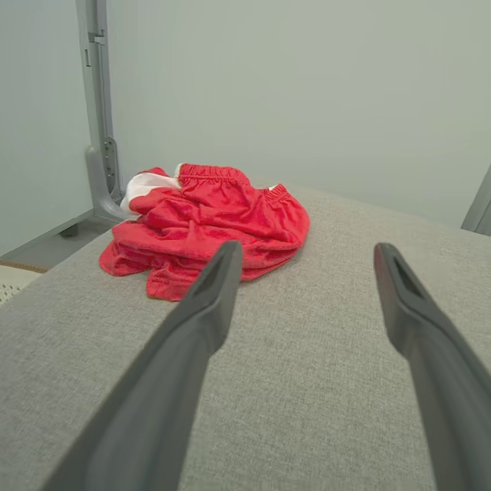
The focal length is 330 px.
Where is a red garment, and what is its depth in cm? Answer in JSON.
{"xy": [206, 213], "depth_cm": 30.9}
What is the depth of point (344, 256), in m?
0.36
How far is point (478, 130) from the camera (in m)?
0.70
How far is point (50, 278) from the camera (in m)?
0.29
